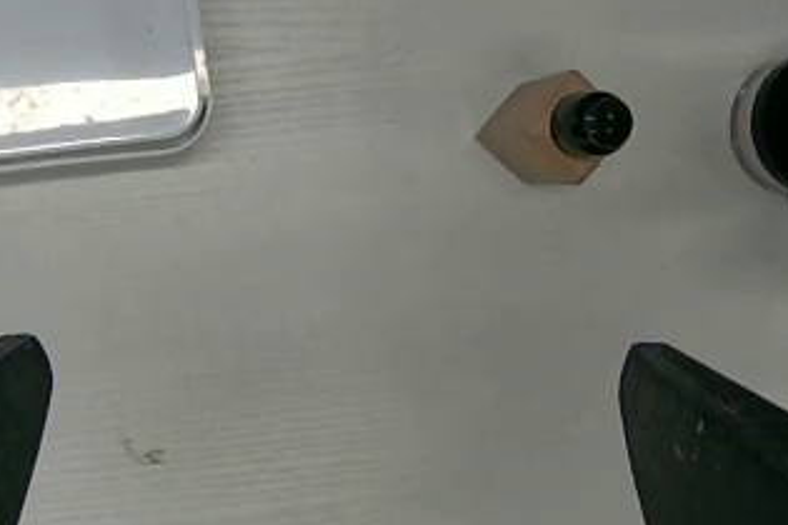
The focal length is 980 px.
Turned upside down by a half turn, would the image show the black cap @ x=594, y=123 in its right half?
No.
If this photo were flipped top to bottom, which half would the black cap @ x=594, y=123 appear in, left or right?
Right.
